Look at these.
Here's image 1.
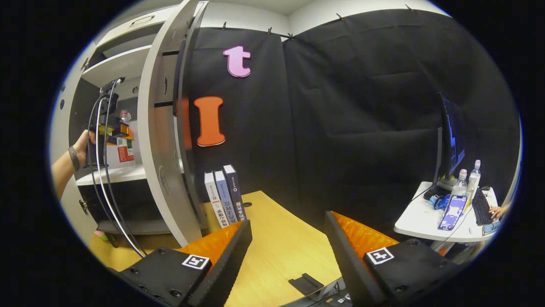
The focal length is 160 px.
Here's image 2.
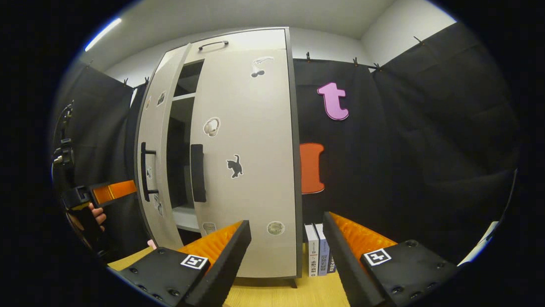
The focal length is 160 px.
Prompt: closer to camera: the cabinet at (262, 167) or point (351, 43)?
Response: The cabinet at (262, 167) is nearer the lens.

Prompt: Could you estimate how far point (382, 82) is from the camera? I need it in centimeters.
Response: Roughly 81.1 centimetres from the viewpoint.

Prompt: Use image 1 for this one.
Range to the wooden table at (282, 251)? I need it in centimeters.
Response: It's roughly 44.2 centimetres from the lens.

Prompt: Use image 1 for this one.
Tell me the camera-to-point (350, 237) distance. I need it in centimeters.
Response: I'd estimate 9.4 centimetres.

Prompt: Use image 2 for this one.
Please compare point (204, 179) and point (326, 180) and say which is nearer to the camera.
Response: Point (204, 179), I think.

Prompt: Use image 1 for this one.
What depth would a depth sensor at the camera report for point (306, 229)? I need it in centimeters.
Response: That's 56.8 centimetres.

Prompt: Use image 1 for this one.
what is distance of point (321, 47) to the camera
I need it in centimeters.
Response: About 79.0 centimetres.

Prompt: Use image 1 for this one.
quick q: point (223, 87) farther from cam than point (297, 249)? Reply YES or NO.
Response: YES

